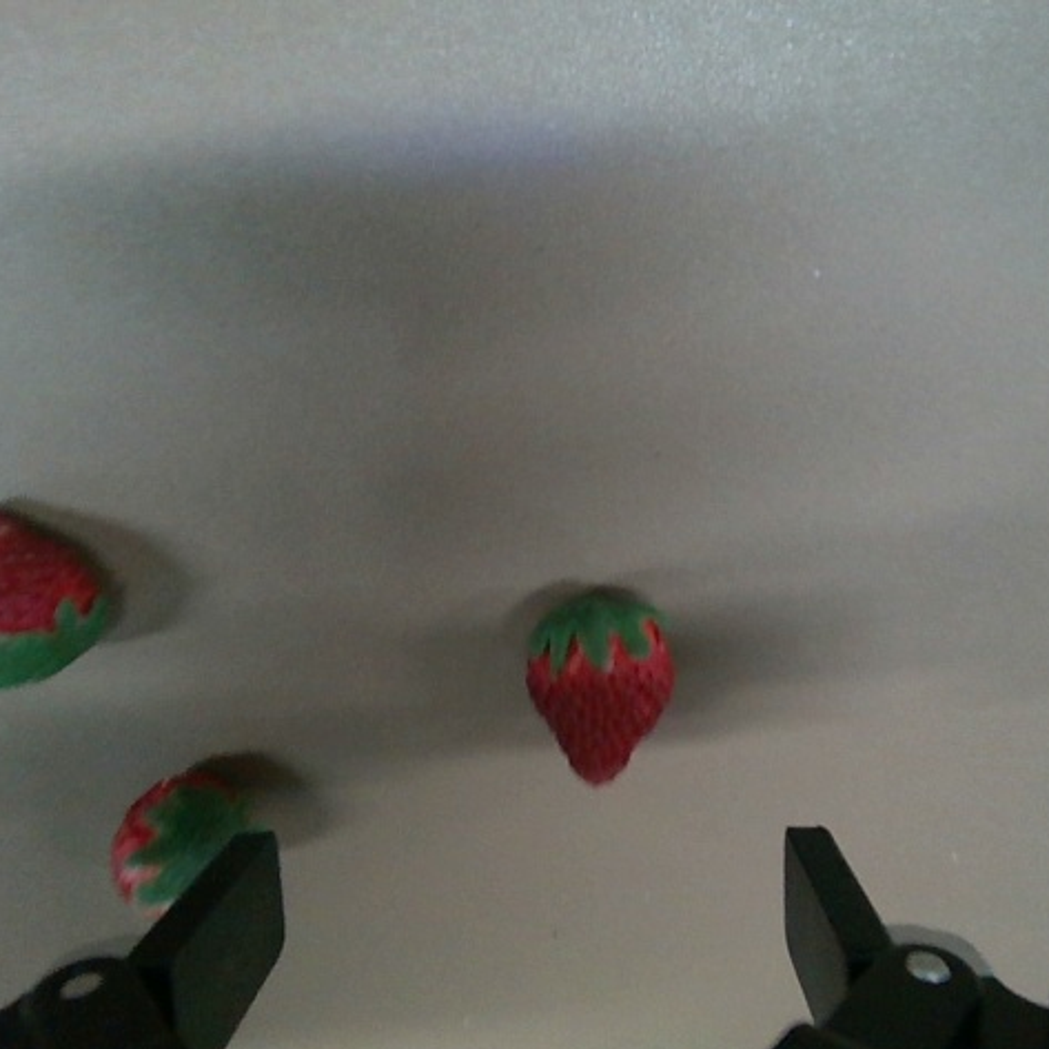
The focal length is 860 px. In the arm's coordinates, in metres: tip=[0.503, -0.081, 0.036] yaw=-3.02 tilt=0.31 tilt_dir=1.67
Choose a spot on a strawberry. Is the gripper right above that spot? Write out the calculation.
Strawberry: at (602, 666)
Going straight down, the gripper lands at: (544, 705)
Offset right in the image ≈ 0.013 m
Offset up in the image ≈ 0.023 m
Image right, in the arm's axes = (cos(yaw), sin(yaw)) = (cos(-3.02), sin(-3.02)) = (-0.993, -0.121)
Image up, in the arm's axes = (-sin(yaw), cos(yaw)) = (0.121, -0.993)
Move = offset right × image right + offset up × image up = 0.013 × (-0.993, -0.121) + 0.023 × (0.121, -0.993) = (-0.010, -0.024) m
New position = tip + move = (0.503, -0.081) + (-0.010, -0.024) = (0.493, -0.105) m
Distance to move = √((-0.010)² + (-0.024)²) = 0.026 m
Lined up (within 0.02 m)? 0.026 ≥ 0.02, so no
